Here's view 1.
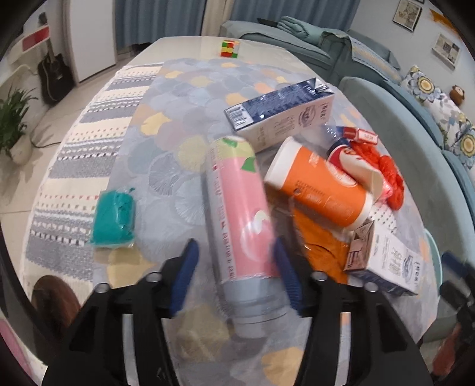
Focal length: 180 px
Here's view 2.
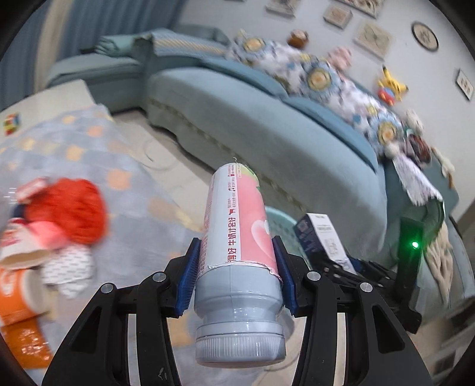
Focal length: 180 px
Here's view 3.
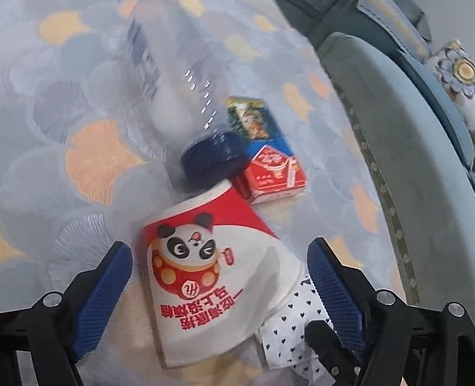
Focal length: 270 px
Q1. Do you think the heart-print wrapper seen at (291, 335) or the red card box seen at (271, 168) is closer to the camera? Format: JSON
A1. {"value": "heart-print wrapper"}

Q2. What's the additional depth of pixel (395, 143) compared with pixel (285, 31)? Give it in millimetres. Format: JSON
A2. {"value_mm": 337}

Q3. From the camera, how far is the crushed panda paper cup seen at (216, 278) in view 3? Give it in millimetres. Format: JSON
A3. {"value_mm": 115}

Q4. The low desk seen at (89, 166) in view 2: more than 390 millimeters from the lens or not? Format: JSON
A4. {"value": false}

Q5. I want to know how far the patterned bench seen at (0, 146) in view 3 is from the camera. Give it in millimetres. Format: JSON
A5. {"value_mm": 110}

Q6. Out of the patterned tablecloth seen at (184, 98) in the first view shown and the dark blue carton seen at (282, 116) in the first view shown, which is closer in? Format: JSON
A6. {"value": "dark blue carton"}

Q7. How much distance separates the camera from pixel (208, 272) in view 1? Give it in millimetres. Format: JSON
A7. {"value_mm": 147}

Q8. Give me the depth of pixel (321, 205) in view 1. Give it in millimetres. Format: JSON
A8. {"value_mm": 162}

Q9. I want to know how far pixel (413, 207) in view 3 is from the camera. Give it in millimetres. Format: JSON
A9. {"value_mm": 701}

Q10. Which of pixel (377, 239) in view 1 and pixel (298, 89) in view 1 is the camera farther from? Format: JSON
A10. {"value": "pixel (298, 89) in view 1"}

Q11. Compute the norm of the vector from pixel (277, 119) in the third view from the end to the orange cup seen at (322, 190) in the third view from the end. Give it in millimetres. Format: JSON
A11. {"value_mm": 88}

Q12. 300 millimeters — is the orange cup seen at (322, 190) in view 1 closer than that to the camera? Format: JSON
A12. {"value": true}

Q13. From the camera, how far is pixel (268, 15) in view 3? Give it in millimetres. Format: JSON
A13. {"value_mm": 429}

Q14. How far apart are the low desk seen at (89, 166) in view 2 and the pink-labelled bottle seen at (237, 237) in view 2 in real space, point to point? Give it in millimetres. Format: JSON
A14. {"value_mm": 328}

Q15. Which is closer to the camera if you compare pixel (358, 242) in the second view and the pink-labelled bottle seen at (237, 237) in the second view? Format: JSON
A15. {"value": "pink-labelled bottle seen at (237, 237) in the second view"}

